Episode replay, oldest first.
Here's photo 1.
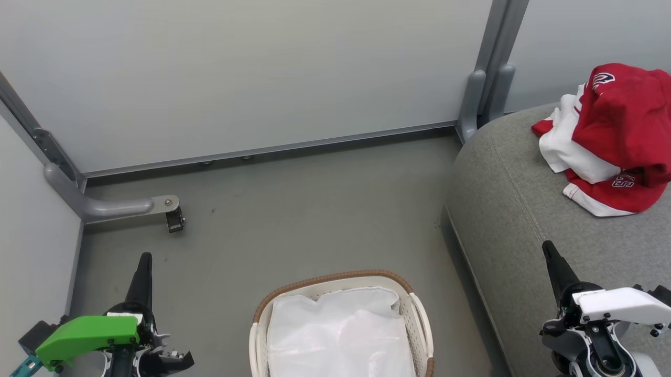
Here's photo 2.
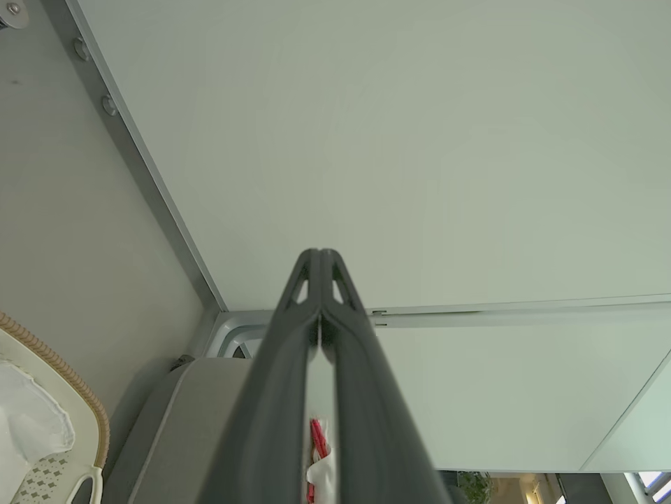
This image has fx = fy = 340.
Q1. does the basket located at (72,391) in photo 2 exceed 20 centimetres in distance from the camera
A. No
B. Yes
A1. B

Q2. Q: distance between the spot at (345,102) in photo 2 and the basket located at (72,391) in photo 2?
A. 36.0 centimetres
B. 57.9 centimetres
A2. B

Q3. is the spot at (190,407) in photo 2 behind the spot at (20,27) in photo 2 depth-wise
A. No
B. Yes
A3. B

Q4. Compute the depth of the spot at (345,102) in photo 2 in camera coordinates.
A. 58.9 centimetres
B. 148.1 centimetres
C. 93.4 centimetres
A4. A

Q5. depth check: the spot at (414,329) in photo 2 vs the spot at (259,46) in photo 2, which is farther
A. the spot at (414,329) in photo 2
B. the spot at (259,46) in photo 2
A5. A

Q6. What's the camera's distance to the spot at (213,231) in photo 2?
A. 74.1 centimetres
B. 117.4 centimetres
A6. A

